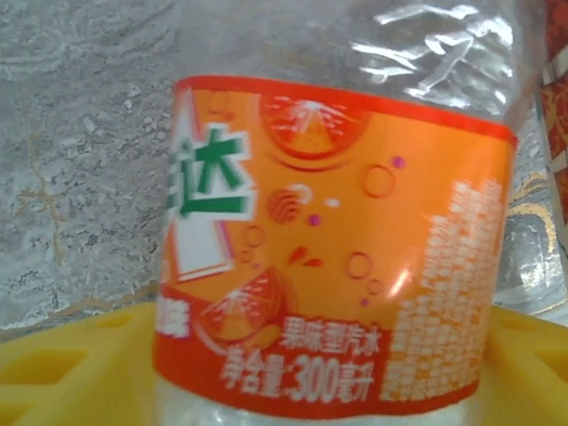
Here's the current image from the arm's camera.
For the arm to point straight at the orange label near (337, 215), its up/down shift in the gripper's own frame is 0.043 m up.
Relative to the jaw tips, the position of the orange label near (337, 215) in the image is higher.
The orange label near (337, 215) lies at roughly 0.053 m from the camera.
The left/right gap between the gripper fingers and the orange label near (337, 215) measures 0.003 m to the right.
